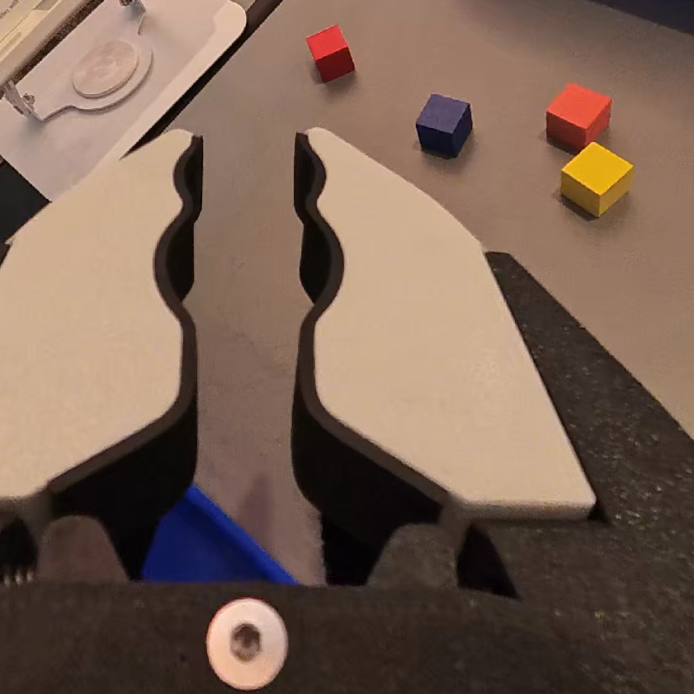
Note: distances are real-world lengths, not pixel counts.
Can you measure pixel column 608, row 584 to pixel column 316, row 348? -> 1.4 in.
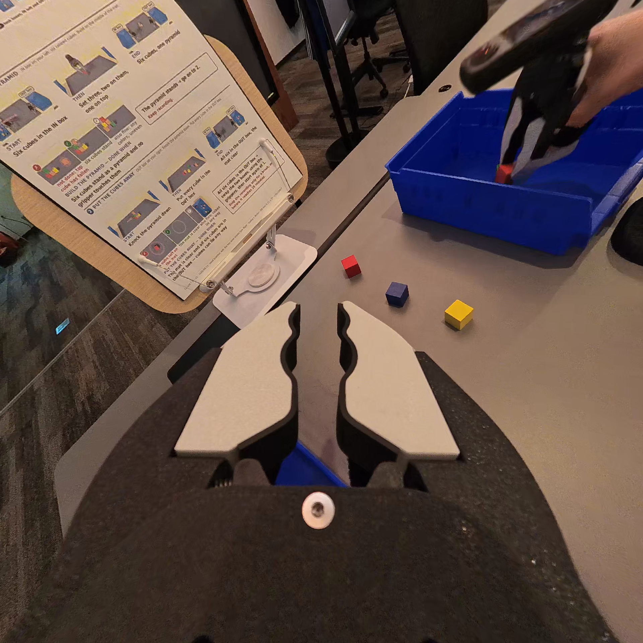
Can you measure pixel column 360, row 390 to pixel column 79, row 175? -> 16.7 in.
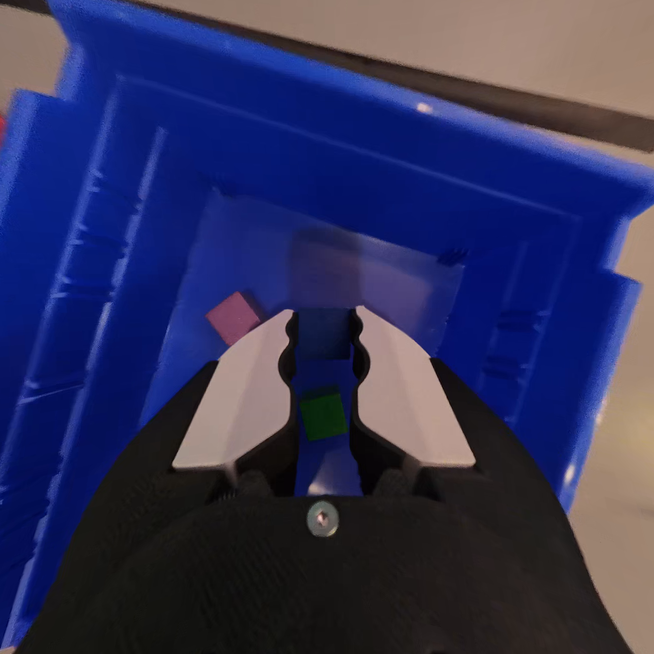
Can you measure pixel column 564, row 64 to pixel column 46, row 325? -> 13.5 in.
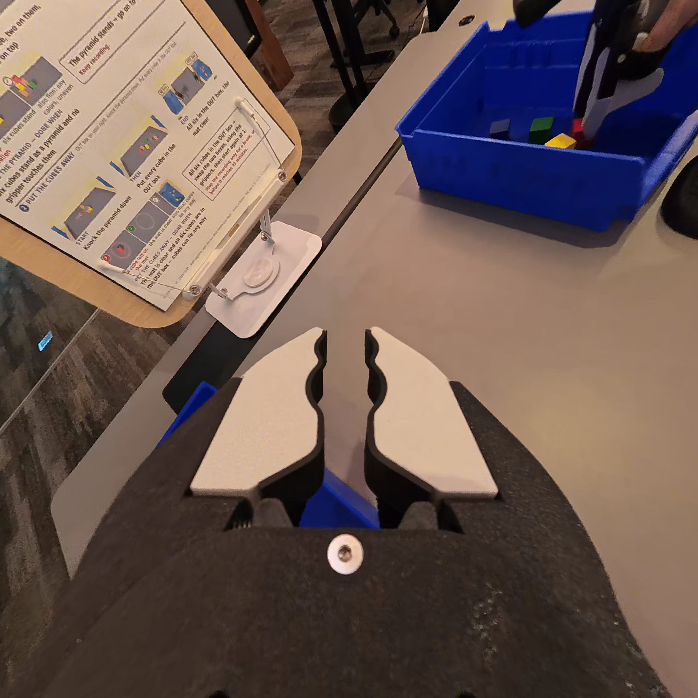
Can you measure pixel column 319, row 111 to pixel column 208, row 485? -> 107.7 in.
